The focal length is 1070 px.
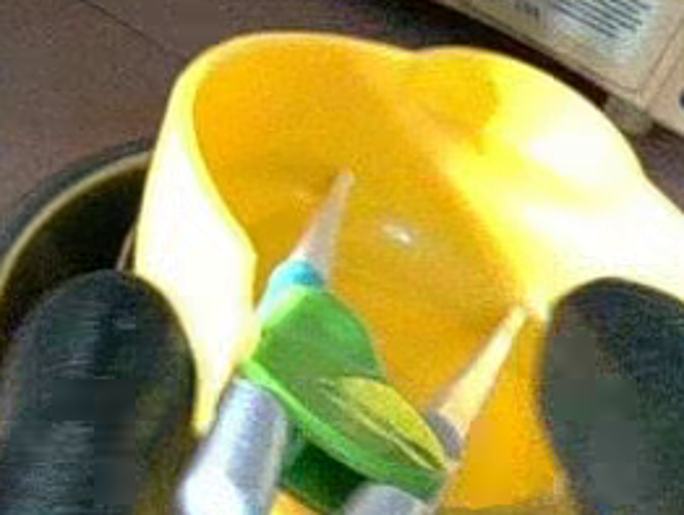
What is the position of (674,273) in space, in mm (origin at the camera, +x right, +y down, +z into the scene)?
(65, 3, 207)

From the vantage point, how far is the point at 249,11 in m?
0.340

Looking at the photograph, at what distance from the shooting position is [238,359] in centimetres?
11.4

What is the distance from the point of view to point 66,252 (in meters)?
0.184

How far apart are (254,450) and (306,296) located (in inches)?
1.39

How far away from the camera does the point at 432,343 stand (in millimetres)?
212

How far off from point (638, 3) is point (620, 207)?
0.154 metres

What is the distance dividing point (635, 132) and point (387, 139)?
190 mm

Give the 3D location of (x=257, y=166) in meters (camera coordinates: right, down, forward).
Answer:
(-0.016, -0.017, 0.202)

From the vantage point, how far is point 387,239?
217mm

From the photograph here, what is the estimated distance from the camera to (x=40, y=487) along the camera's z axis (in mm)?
72

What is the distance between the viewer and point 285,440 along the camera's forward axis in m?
0.105

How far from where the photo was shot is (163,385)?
0.092 meters

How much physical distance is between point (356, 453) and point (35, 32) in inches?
8.29

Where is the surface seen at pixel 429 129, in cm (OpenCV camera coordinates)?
(1.8, -2.6, 21.4)

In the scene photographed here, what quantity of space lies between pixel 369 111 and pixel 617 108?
0.185 meters

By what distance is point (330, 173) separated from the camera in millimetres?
210
